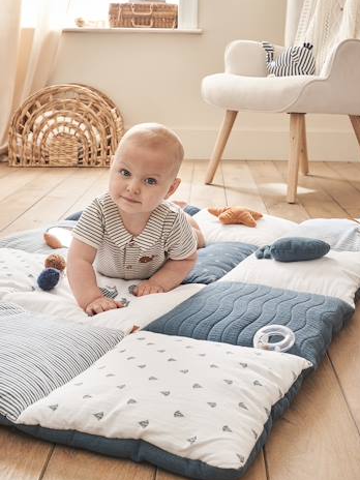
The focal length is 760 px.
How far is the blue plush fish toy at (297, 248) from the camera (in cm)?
165.8
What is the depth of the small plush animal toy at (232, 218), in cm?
208.6
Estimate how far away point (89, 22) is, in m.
4.074
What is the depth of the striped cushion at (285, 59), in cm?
333.0
